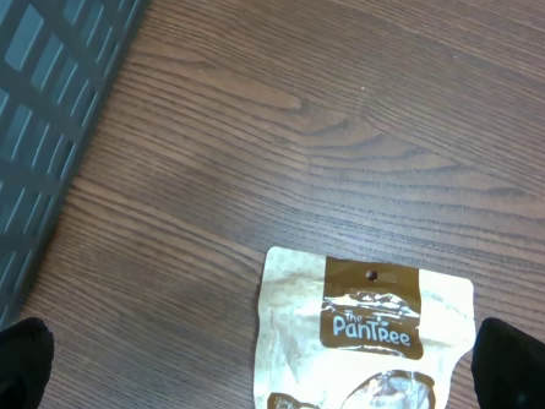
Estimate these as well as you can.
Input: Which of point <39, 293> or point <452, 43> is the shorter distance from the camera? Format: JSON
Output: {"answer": "point <39, 293>"}
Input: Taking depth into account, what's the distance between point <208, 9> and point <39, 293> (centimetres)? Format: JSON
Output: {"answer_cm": 25.7}
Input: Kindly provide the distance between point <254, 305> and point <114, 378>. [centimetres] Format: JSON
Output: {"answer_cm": 11.3}
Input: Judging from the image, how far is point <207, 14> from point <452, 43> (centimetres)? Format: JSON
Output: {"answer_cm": 20.2}
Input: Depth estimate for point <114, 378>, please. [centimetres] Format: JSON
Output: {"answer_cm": 28.2}
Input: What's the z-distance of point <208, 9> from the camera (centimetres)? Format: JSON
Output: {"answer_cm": 31.9}
